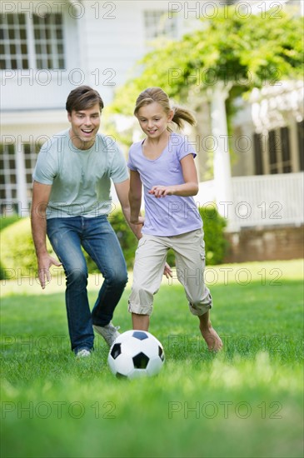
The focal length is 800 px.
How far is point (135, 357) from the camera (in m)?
4.543
